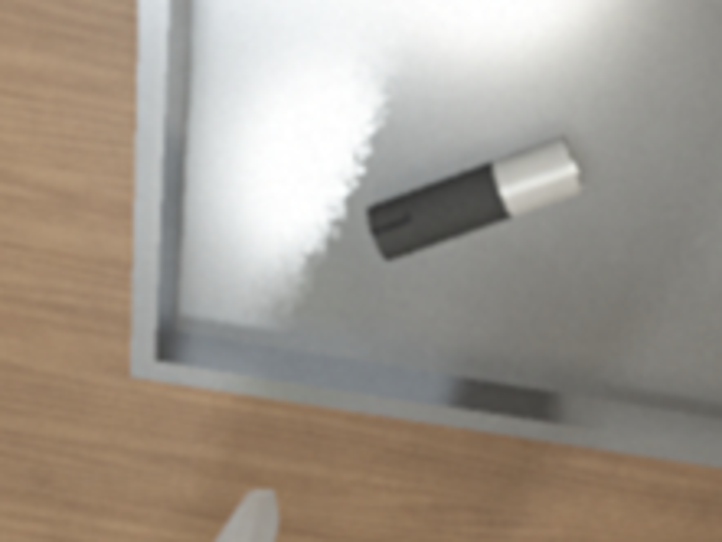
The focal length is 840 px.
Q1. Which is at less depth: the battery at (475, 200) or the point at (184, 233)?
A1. Should be the battery at (475, 200).

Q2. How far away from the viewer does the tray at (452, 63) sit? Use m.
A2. The camera is 0.191 m from the tray at (452, 63).

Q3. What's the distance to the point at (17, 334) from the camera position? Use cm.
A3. The point at (17, 334) sits about 24.3 cm away.

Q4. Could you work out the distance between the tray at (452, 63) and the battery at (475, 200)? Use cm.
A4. Best guess: 3.2 cm.

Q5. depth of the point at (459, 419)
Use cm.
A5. I'd estimate 21.7 cm.

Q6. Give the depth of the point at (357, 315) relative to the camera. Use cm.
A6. Depth: 22.4 cm.

